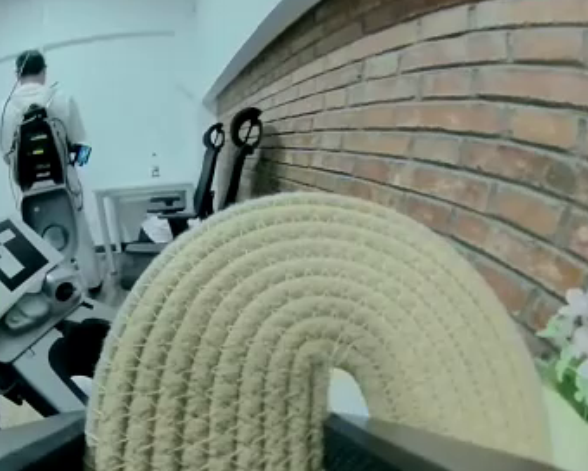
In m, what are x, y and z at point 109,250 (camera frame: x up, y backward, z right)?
(-0.071, -1.888, -1.567)

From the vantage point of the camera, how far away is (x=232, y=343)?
2.99 inches

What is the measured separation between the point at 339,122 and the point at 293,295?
30.29 inches

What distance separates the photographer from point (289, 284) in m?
0.09

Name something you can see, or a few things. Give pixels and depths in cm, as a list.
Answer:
- lid [248,407]: 6.9 cm

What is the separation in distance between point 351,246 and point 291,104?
1051 mm

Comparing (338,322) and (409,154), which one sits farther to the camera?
(409,154)

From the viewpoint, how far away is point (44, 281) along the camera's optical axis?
13.5 cm

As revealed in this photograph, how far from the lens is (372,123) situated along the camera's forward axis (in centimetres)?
65.1

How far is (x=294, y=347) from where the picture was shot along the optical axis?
0.08 m

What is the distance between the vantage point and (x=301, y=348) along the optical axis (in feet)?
0.28

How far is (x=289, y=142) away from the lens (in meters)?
1.06

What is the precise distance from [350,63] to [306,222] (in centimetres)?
76.3

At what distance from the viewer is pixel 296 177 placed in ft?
3.35

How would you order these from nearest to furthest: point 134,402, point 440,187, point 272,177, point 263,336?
1. point 134,402
2. point 263,336
3. point 440,187
4. point 272,177

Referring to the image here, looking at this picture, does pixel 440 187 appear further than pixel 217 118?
No

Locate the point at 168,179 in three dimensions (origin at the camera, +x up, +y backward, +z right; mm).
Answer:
(532, -2124, -1056)

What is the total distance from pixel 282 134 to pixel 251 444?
3.820ft
